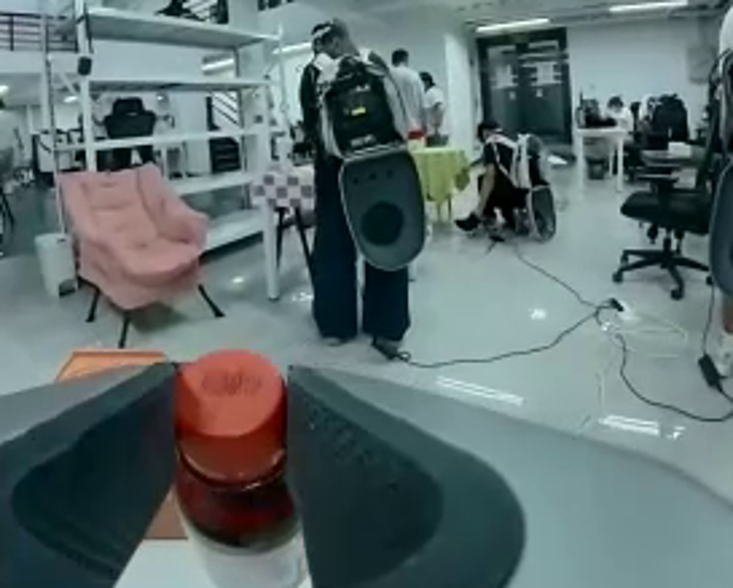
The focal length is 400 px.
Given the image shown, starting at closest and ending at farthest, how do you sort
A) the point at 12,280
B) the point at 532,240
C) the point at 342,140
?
the point at 342,140, the point at 12,280, the point at 532,240

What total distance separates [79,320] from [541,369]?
242.8 centimetres

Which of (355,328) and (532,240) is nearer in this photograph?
(355,328)

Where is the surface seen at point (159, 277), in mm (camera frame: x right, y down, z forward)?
(-975, -39, 1806)

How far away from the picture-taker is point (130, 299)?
176.5 centimetres

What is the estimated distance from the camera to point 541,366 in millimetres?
1935

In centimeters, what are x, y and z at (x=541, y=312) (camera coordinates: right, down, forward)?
(97.4, 13.1, 240.0)

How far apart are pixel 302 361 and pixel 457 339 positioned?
2.548 feet

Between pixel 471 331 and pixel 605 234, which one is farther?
pixel 605 234

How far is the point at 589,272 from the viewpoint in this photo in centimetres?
281.8

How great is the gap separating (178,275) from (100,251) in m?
0.419

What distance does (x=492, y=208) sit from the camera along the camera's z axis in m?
3.701

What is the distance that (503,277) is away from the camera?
9.338 ft

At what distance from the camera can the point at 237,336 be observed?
6.901 feet

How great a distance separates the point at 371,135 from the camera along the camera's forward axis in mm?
1561

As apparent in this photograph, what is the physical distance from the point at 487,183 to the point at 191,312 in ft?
8.726

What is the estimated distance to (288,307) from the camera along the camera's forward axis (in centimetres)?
244.1
